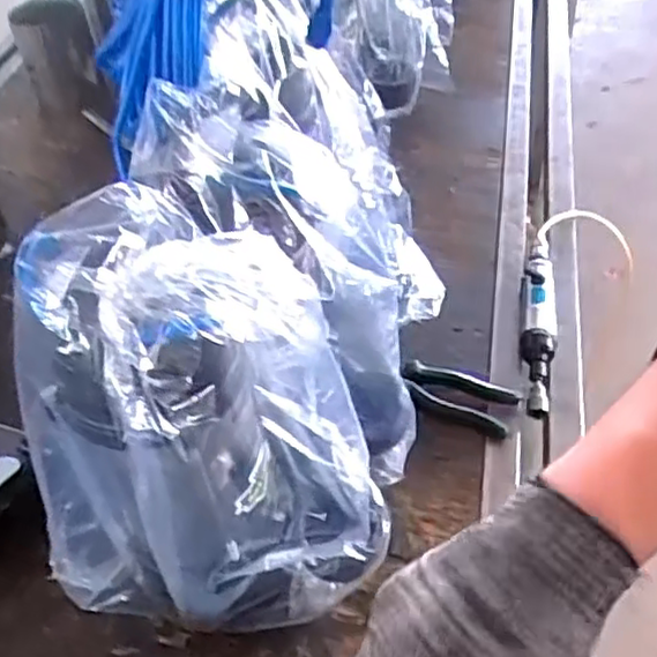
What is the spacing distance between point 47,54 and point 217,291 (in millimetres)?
1029

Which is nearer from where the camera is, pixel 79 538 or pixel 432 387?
pixel 79 538

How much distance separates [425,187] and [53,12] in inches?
28.55

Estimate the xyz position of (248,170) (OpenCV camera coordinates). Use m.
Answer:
(-0.059, -0.117, 0.571)

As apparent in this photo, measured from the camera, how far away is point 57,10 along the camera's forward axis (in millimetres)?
1323

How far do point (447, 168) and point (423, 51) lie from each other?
8.23 inches

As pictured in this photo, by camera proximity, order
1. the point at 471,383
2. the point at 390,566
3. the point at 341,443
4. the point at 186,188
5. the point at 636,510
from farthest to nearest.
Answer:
the point at 471,383, the point at 390,566, the point at 341,443, the point at 186,188, the point at 636,510

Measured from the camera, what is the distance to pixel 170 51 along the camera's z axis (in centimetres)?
61.6

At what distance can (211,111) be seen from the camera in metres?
0.557

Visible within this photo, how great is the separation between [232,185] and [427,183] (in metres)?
0.628

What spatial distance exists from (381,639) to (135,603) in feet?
1.392

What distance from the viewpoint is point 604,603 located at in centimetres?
32.9

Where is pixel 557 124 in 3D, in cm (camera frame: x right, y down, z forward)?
(35.9, -32.1, 119.5)

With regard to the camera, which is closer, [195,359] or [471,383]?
[195,359]

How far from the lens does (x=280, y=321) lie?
0.498m

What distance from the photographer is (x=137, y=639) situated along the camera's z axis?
0.694m

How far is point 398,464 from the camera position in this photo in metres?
0.762

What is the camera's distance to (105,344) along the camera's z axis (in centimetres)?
44.5

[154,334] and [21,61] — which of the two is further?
[21,61]

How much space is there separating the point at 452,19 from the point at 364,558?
3.981 feet

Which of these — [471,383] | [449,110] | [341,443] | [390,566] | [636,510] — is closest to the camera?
[636,510]

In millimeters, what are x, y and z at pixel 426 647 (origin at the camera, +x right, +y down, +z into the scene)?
(40, 130, 318)

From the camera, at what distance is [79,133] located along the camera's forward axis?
4.495ft
